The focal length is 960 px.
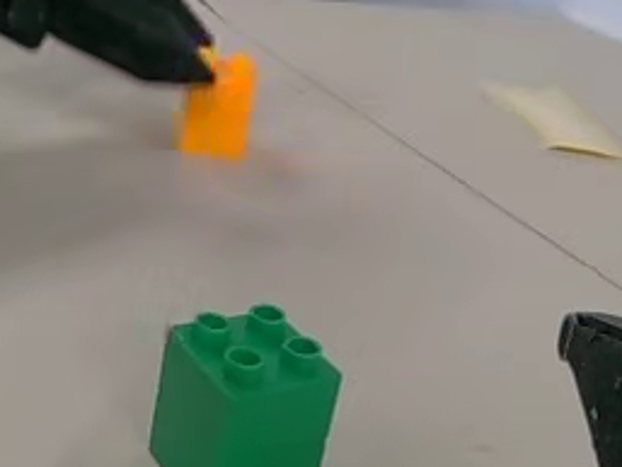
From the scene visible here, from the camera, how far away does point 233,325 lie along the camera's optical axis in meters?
0.235

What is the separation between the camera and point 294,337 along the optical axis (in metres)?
0.229

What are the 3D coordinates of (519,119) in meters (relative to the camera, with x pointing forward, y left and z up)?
(0.611, -0.126, 0.069)

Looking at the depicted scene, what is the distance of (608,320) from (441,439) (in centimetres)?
18.1

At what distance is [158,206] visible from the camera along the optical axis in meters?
0.381

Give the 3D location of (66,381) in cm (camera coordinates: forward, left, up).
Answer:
(26.1, 6.9, -4.1)

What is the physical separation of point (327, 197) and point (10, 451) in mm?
224

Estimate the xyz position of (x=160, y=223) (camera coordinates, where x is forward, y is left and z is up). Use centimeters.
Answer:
(36.7, 5.8, 0.4)

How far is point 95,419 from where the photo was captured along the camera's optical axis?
0.249m

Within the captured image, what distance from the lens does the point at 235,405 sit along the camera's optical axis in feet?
0.688

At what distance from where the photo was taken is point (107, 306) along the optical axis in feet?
0.994

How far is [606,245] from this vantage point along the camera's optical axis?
0.438m

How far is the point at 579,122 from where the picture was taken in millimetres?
627

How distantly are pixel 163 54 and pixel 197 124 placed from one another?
1.50 inches

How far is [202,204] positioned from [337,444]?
0.157m

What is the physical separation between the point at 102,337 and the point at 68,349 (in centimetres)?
1.3

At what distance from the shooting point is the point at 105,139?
438 millimetres
